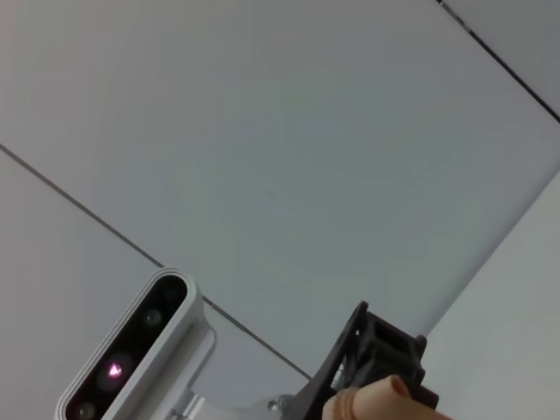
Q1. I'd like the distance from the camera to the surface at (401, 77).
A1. 763mm

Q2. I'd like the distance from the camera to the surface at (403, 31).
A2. 757mm

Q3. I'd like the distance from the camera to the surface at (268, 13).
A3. 728mm

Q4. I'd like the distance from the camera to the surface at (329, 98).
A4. 751mm

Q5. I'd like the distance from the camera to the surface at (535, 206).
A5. 786mm

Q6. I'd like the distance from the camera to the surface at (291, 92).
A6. 742mm

